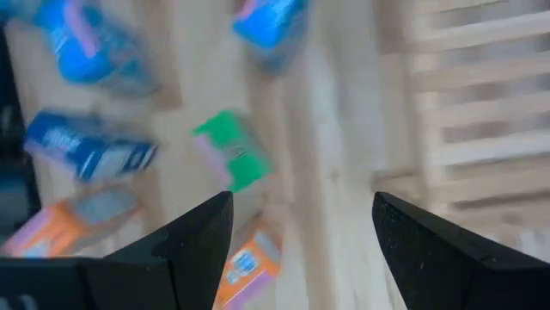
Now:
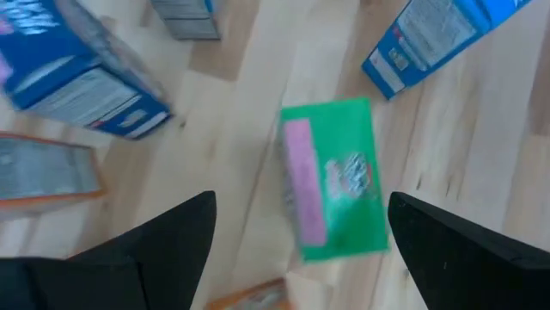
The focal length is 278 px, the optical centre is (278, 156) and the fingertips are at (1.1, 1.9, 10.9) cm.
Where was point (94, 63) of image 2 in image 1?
[104, 147]
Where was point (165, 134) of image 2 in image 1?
[159, 157]
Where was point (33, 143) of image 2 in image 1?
[95, 195]
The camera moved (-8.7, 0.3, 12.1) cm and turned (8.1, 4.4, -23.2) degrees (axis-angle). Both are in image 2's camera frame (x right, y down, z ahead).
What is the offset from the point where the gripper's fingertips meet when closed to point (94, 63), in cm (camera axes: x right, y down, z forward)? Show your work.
Match in image 1: (104, 147)
Lens distortion: small
With the camera's turn undone = (104, 147) rotated by (-8.1, -4.4, 23.2) degrees = (86, 111)
Parallax in y = 111 - 63 = 48 px
Pixels from centre = 111 - 156 = -45 px
Depth = (focal length * move down - pixels from centre * move ahead) / parallax = (278 * 0.3 - (-45) * 12.1) / 48 = (83.4 - (-544.5)) / 48 = 627.9 / 48 = 13.1 cm
Right of the camera = (x - centre x) * depth / focal length = (94 - 278) * 13.1 / 278 = -8.7 cm
Down from the camera = (y - centre y) * depth / focal length = (63 - 156) * 13.1 / 278 = -4.4 cm
Offset = (right, down, depth) - fingertips = (-8.7, -4.4, 13.1) - (1.1, 1.9, 10.9) = (-9.8, -6.3, 2.2) cm
Is that point where the fingertips would close? no
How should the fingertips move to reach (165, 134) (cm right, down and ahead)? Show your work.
Match in image 1: (159, 157)
Lens distortion: small
With the camera's turn undone = (159, 157) rotated by (-8.1, -4.4, 23.2) degrees = (135, 143)
Parallax in x = 135 - 165 = -30 px
Pixels from centre = 135 - 278 = -143 px
Depth = (focal length * move right - pixels from centre * move ahead) / parallax = (278 * (-8.7) - (-143) * 12.1) / (-30) = (-2418.6 - (-1730.3)) / (-30) = -688.3 / (-30) = 22.9 cm
Right of the camera = (x - centre x) * depth / focal length = (165 - 278) * 22.9 / 278 = -9.3 cm
Down from the camera = (y - centre y) * depth / focal length = (134 - 156) * 22.9 / 278 = -1.8 cm
Offset = (right, down, depth) - fingertips = (-9.3, -1.8, 22.9) - (1.1, 1.9, 10.9) = (-10.4, -3.7, 12.0) cm
Is that point where the fingertips would close? no
